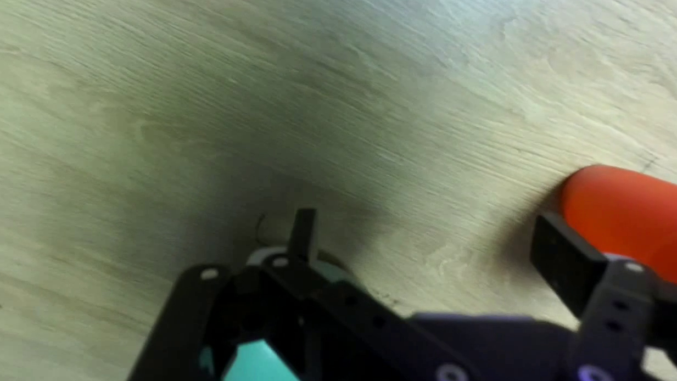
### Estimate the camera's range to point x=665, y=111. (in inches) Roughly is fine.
around 11 inches

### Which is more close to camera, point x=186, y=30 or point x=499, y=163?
point x=186, y=30

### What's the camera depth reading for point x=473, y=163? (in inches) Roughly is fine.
around 11 inches

